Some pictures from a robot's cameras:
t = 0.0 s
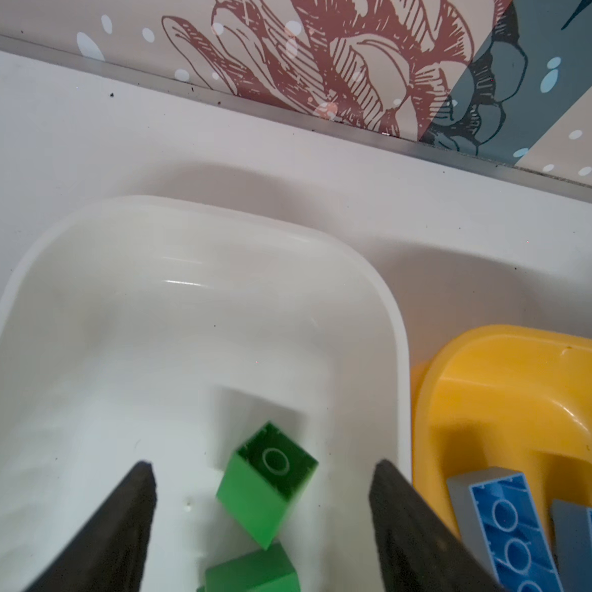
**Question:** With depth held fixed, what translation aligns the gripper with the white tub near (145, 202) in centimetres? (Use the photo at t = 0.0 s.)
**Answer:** 4.9 cm left, 5.0 cm up.

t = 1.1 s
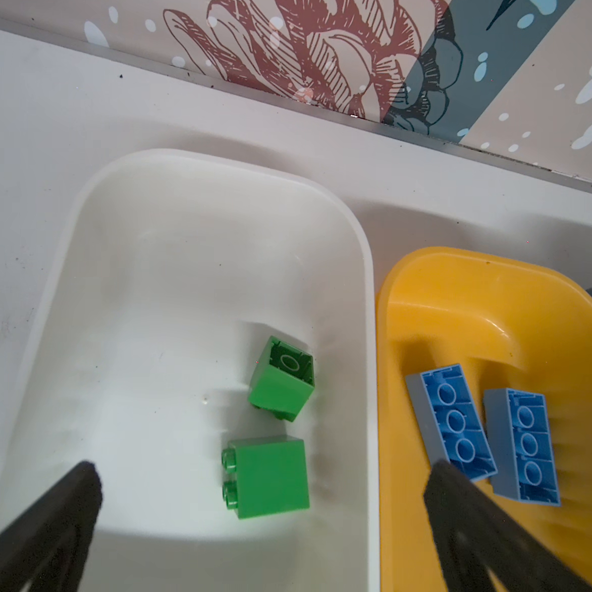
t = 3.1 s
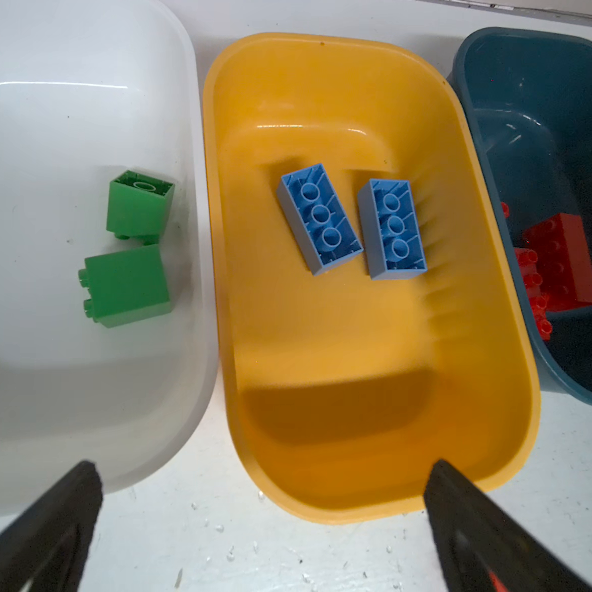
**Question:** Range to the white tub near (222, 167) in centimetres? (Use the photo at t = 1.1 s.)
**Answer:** ~19.9 cm.

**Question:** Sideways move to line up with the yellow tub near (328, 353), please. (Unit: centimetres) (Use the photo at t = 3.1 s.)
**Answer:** 4.7 cm right.

